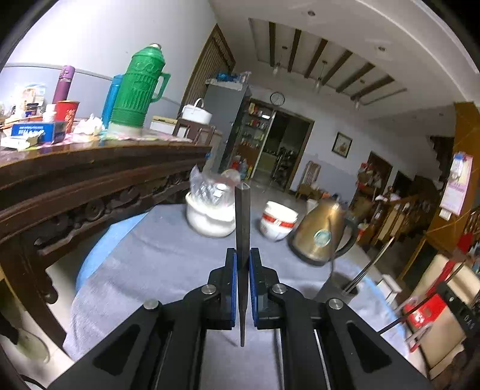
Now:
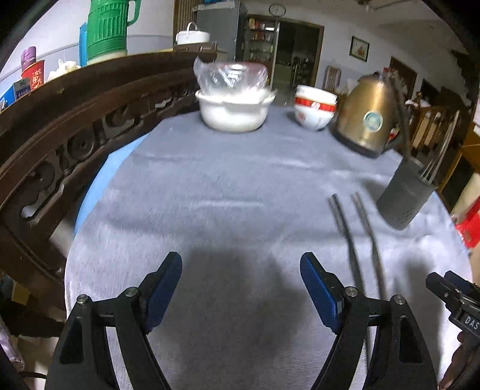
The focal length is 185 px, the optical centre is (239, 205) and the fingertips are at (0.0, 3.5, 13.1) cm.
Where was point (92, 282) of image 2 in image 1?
[97, 321]
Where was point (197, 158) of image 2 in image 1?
[179, 253]
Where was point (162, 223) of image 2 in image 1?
[152, 297]
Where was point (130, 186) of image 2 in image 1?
[128, 261]
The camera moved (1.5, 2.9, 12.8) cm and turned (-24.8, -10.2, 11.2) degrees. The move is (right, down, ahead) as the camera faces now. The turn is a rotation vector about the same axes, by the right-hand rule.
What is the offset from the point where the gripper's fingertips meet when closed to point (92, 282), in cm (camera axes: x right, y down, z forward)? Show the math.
Same point in image 1: (97, 321)
Lens distortion: significant, but it mostly cancels in the depth
Corrected for the turn = (97, 321) rotated by (24.8, 10.2, -11.2) degrees = (172, 239)
Parallax in x = 172 − 92 = 80 px
Pixels from centre = 172 − 239 = -67 px
Depth = (focal length × move right − pixels from centre × move ahead) ÷ parallax = (185 × 1.5 − (-67) × 12.8) ÷ 80 = (277.5 − (-857.6)) ÷ 80 = 1135.1 ÷ 80 = 14.2 cm
Right of the camera ≈ -16.2 cm
Down from the camera ≈ 8.4 cm
From the fingertips = (right, down, depth) − fingertips = (-16.2, 8.4, 14.2) − (0.0, 3.5, 13.1) = (-16.2, 4.9, 1.1) cm
Is that point where the fingertips would close? no
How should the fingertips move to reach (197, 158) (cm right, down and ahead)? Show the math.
Same point in image 1: (179, 253)
Lens distortion: too large to triangulate
Depth by eye ≈ 30.6 cm
Right of the camera ≈ -7.2 cm
Down from the camera ≈ -8.2 cm
From the fingertips = (right, down, depth) − fingertips = (-7.2, -8.2, 30.6) − (0.0, 3.5, 13.1) = (-7.2, -11.7, 17.5) cm
Is that point where the fingertips would close? no
